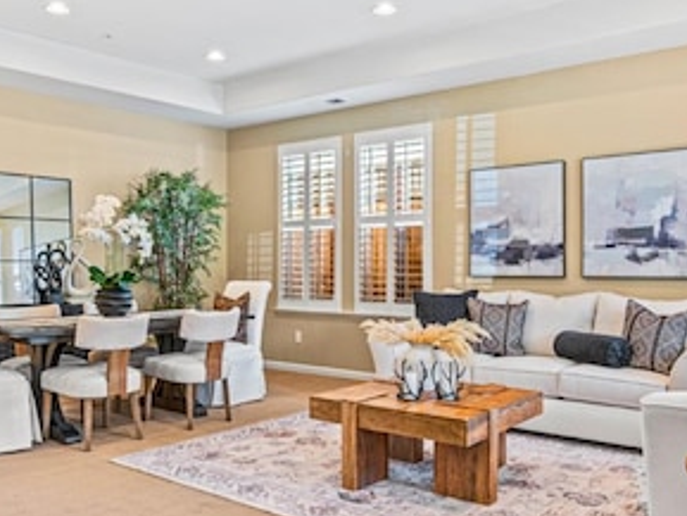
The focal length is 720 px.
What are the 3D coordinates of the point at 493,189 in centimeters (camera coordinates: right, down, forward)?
(132, -60, 644)

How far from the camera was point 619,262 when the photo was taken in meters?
5.73

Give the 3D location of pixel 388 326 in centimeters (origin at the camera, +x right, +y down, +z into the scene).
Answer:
(24, 37, 384)

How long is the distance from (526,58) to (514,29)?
0.24m

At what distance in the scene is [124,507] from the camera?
136 inches

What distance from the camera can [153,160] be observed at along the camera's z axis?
762 cm

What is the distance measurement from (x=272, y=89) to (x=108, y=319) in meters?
3.48

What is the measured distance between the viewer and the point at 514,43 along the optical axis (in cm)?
567

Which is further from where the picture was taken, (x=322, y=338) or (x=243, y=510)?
(x=322, y=338)

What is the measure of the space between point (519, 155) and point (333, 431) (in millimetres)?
2925

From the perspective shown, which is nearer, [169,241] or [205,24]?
[205,24]

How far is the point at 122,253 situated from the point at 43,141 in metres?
1.35

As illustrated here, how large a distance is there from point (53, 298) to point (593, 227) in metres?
4.66

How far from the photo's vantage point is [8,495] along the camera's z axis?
361cm

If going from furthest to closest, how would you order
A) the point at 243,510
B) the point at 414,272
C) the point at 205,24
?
the point at 414,272
the point at 205,24
the point at 243,510

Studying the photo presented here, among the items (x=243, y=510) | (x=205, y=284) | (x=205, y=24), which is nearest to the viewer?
(x=243, y=510)

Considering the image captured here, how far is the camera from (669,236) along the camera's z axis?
5.51m

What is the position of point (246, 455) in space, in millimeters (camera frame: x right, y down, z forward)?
(-604, 1219, 4394)

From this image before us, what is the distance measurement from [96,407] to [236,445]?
6.21ft

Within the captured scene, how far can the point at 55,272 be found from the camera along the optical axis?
21.2ft

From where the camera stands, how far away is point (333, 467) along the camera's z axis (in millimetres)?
4145

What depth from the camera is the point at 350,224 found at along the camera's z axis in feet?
24.2
